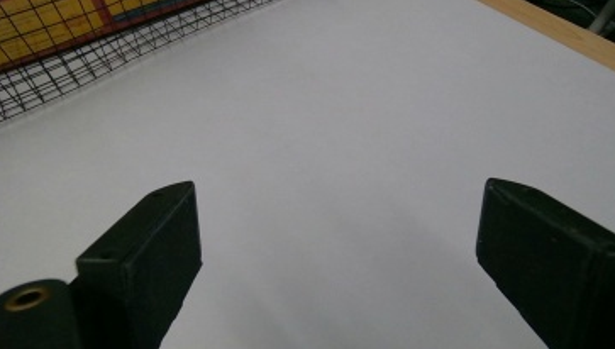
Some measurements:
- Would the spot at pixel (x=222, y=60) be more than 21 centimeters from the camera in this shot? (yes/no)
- Yes.
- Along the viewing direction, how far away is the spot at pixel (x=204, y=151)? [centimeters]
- 24.5 centimeters.
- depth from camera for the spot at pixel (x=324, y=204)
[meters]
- 0.225 meters.
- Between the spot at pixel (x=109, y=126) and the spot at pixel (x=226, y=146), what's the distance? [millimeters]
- 85 millimeters.
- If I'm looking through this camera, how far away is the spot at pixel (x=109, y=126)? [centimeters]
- 25.5 centimeters.
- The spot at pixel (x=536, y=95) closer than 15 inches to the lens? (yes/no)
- Yes.
